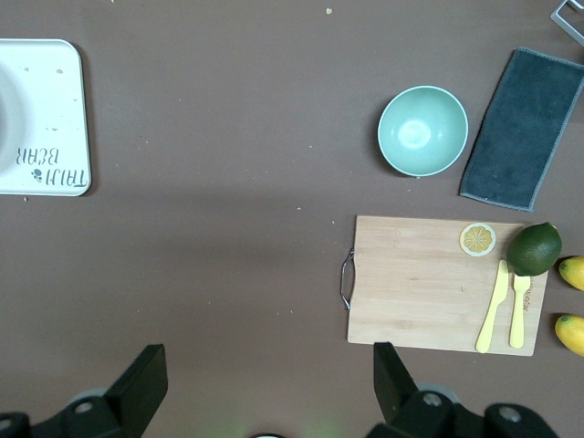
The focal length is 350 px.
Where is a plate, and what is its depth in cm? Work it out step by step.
Position in the image: (43, 123)
Opposite edges: (45, 39), (45, 194)
Size in pixels = 194 − 39 = 155 px
Physical size ≈ 26.8 cm
Distance from the camera = focal length × physical size / size in pixels = 350 × 26.8 / 155 = 60.5 cm
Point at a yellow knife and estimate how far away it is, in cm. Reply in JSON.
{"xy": [502, 285], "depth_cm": 59.8}
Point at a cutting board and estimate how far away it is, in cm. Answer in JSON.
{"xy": [422, 292], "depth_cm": 61.3}
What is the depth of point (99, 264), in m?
0.67
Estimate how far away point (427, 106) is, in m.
0.55
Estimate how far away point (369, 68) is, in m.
0.57
